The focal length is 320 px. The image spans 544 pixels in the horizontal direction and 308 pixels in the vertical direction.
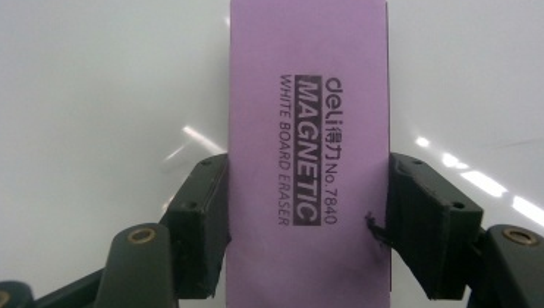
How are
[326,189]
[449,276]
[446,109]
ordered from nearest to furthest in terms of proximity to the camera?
1. [449,276]
2. [326,189]
3. [446,109]

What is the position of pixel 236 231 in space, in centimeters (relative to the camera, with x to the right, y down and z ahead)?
(-1.0, 2.2, 9.1)

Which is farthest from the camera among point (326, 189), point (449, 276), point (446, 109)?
point (446, 109)

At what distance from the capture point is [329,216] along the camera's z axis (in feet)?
0.291

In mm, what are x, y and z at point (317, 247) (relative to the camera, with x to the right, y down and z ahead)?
(13, 26, 89)

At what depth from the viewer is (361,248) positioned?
89 mm

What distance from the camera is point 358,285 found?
89mm

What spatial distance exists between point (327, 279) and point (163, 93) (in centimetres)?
13.3

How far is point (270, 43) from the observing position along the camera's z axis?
9.0 centimetres

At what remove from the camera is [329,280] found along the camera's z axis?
89 millimetres

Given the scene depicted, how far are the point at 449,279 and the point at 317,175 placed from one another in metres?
0.040

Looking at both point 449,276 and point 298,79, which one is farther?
point 298,79

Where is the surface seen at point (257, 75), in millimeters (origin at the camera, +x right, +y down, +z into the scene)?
(-4, -22, 90)

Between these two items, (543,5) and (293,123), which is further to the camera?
(543,5)

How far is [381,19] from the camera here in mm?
89

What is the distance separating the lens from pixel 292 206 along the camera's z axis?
89 millimetres

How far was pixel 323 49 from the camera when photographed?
0.090 metres

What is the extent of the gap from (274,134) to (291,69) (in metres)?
0.019

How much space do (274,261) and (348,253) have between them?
2.1 centimetres

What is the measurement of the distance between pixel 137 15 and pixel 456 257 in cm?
18.7

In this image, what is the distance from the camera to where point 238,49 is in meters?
0.091

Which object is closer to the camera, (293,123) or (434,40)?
(293,123)
